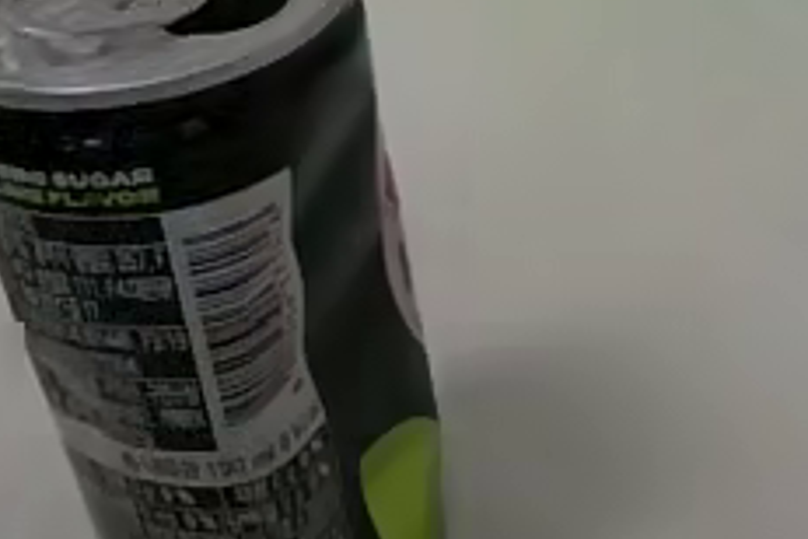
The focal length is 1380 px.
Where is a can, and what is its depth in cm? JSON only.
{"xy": [187, 187], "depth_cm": 15.1}
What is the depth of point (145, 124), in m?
0.147
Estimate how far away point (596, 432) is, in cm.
23.4
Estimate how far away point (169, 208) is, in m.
0.152
